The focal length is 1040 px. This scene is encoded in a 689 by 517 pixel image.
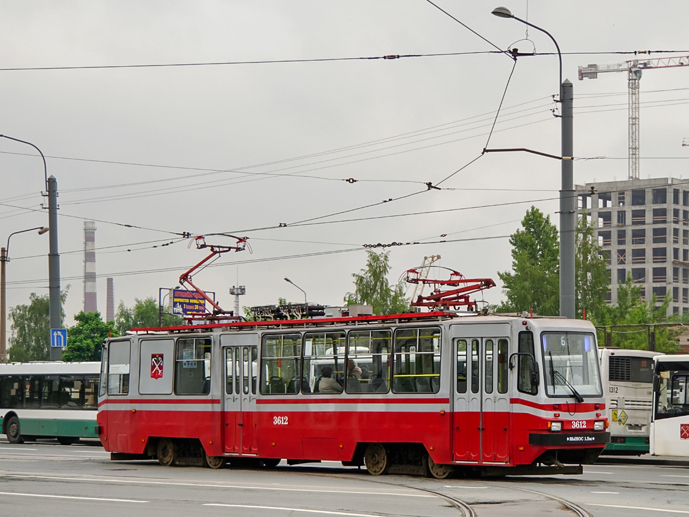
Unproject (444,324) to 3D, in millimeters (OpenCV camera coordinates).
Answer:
(1776, 1172, 18545)

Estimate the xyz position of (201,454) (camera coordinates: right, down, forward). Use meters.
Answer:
(-3.06, 4.21, 22.42)

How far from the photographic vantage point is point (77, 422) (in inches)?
1313

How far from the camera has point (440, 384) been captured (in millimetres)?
18421

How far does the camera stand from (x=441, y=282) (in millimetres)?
19857

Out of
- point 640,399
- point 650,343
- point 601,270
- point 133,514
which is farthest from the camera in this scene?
point 601,270

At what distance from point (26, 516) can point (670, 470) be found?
1442cm

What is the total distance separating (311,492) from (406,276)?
5.62 meters

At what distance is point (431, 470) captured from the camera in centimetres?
1852

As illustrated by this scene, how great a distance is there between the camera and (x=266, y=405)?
2102 centimetres

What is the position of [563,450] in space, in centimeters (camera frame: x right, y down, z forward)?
(368, 323, 1753)

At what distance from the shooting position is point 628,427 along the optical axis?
85.4ft

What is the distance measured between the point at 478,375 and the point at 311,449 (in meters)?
4.02

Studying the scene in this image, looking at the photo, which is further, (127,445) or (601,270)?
(601,270)

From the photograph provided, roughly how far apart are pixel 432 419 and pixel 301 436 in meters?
3.22

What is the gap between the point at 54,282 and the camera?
3231 cm

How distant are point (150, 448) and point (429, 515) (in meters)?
12.1

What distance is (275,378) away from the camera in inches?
829

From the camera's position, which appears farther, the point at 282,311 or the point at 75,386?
the point at 75,386

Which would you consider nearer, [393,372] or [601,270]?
[393,372]

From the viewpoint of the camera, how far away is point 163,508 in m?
13.4

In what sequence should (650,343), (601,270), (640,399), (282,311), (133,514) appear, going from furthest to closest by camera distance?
(601,270), (650,343), (640,399), (282,311), (133,514)

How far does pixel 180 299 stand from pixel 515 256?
25.6 m
